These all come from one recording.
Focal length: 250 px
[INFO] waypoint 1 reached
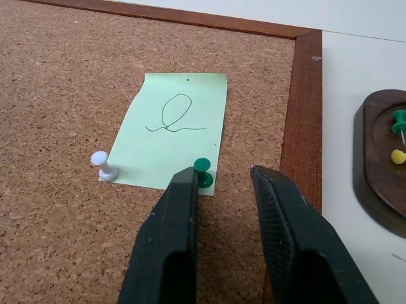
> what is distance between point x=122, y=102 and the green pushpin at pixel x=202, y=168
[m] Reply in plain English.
I get 0.069 metres.
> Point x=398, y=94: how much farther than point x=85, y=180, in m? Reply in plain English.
0.036 metres.
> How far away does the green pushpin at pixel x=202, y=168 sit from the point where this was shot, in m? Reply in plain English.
Roughly 0.096 metres from the viewpoint.
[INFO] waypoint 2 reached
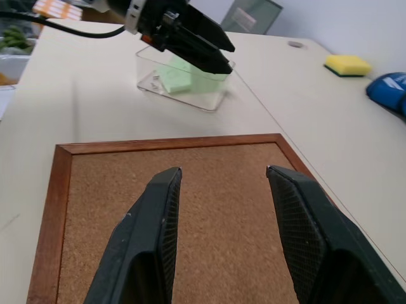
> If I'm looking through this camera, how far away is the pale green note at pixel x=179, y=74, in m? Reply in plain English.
Somewhere near 0.377 metres.
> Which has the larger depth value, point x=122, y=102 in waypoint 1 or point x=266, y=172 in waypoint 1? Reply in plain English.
Point x=122, y=102 in waypoint 1 is the farther one.
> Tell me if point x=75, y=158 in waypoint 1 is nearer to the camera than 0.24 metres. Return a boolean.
True
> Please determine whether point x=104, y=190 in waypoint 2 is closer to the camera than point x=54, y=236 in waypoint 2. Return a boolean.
False
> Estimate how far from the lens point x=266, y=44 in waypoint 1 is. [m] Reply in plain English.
0.176 metres or so.
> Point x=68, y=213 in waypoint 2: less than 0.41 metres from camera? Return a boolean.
True
